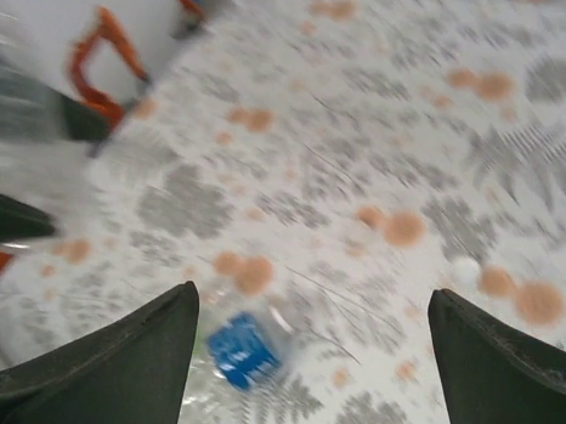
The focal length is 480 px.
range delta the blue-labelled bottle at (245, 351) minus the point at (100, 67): -34.7 cm
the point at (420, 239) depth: 47.4 cm
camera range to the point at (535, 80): 50.5 cm
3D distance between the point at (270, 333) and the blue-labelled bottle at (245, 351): 6.7 cm
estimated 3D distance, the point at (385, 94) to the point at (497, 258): 25.0 cm
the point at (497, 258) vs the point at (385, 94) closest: The point at (497, 258)
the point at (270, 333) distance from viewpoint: 49.4 cm
